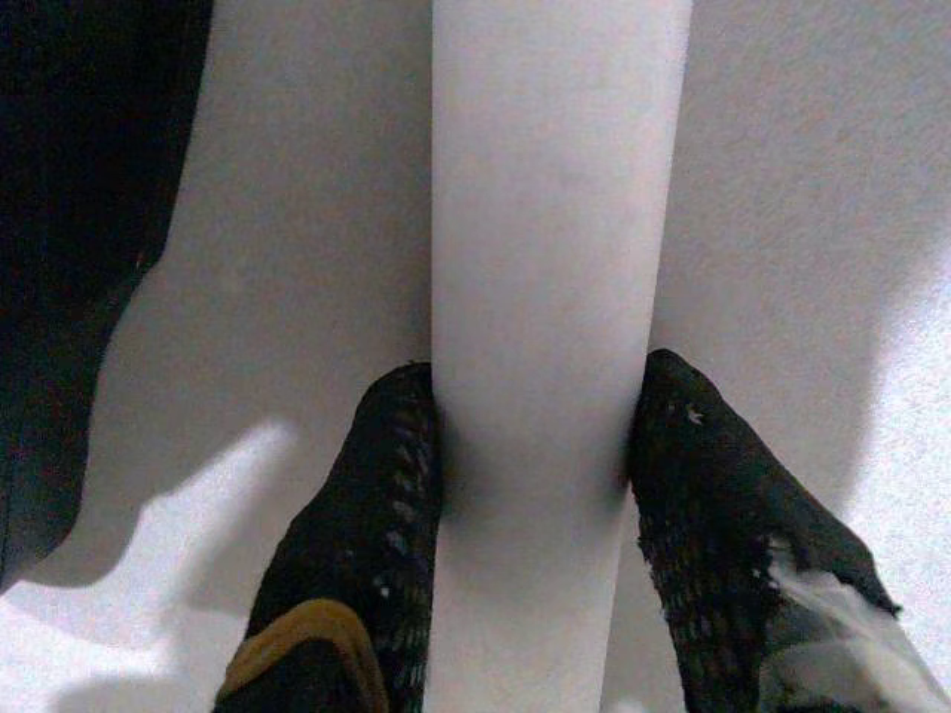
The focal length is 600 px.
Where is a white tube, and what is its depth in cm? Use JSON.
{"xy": [556, 92], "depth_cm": 6.4}
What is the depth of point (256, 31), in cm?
8.7
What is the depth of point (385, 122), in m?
0.090
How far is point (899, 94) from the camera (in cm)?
8.3
